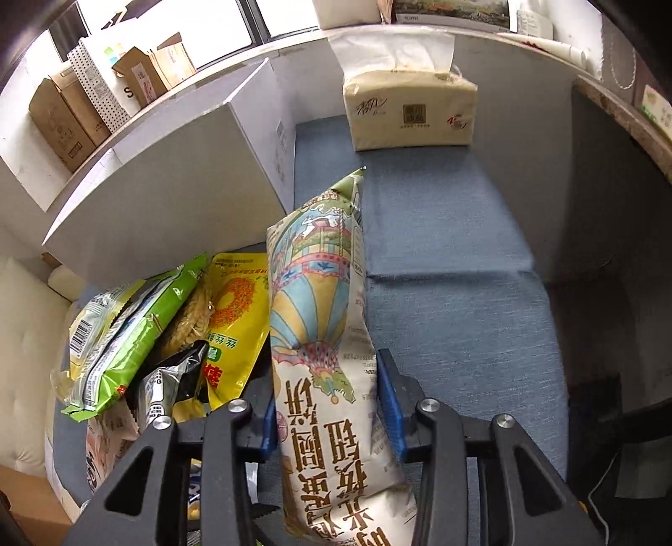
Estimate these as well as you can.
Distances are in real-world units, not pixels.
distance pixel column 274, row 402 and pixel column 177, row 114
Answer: Going straight from pixel column 274, row 402 to pixel column 177, row 114 covers 0.375 m.
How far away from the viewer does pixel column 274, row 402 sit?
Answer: Along the camera's viewing axis, pixel column 274, row 402 is 0.079 m out.
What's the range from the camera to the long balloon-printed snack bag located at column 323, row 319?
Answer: From where the picture was taken, the long balloon-printed snack bag located at column 323, row 319 is about 0.089 m away.
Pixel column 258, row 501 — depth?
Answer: Pixel column 258, row 501 sits 0.114 m from the camera.
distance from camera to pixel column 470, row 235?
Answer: Relative to the camera, pixel column 470, row 235 sits at a depth of 0.171 m.
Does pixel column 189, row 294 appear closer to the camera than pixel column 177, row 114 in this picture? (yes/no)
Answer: yes
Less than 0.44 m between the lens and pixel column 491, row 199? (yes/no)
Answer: yes
